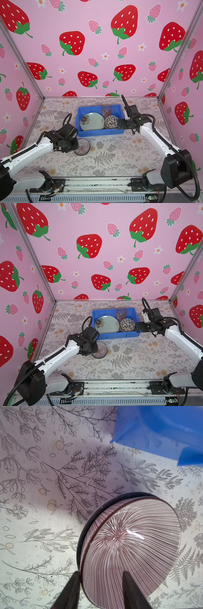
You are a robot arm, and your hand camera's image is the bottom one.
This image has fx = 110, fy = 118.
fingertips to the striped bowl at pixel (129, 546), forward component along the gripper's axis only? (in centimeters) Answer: 5.3 cm forward.
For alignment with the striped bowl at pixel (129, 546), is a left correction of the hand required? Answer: no
